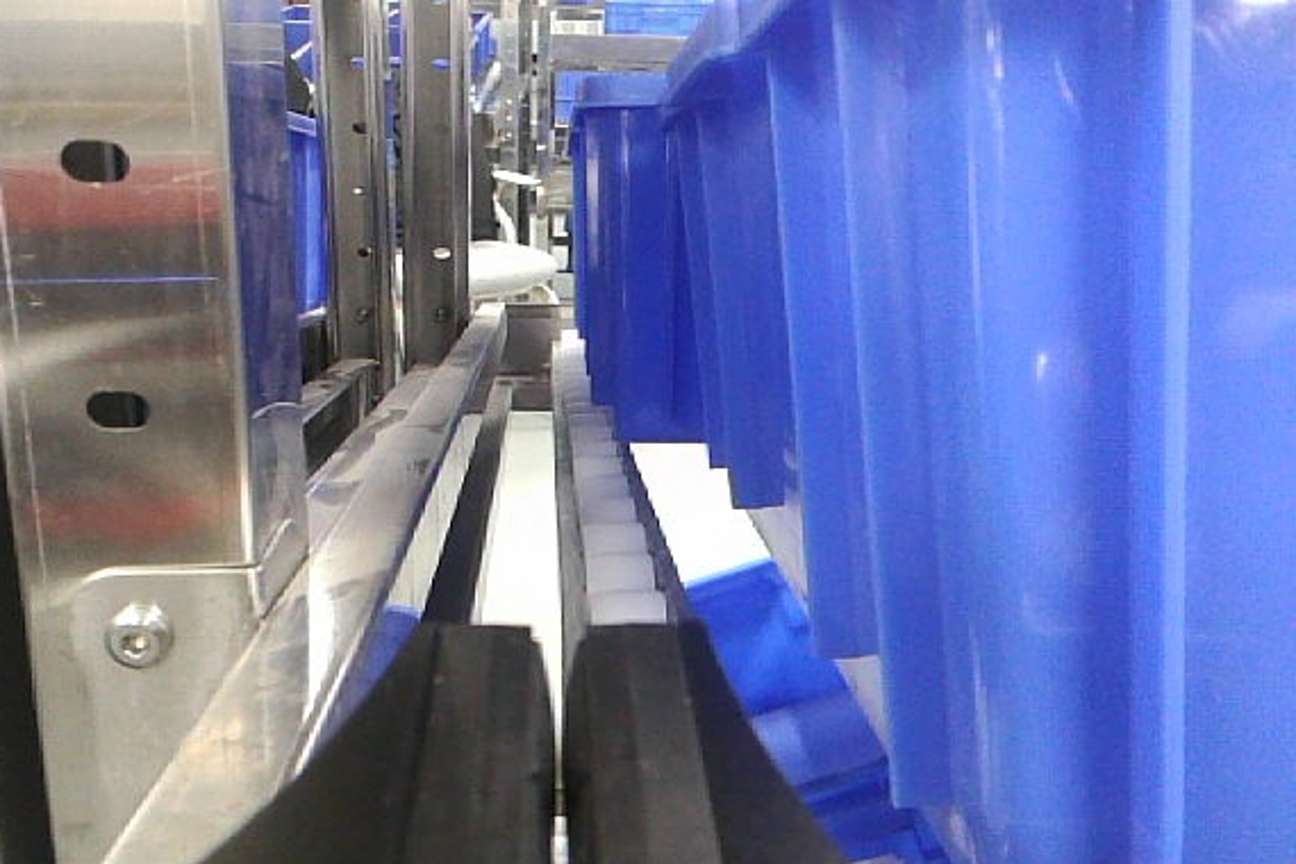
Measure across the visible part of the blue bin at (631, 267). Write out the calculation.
Real size ≈ 16.9 cm
Edge pixels: (614, 72), (647, 439)
Apparent size = sqrt((647 - 614)^2 + (439 - 72)^2) = 368 px
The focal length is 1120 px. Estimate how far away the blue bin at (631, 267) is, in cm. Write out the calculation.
Distance = focal length * real size / apparent size = 1120 * 16.9 / 368 = 51.4 cm
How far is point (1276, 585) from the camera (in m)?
0.169
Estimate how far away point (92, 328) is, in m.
0.224
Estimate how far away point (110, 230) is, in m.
0.218
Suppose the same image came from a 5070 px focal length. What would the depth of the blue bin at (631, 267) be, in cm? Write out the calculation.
Distance = focal length * real size / apparent size = 5070 * 16.9 / 368 = 232.8 cm
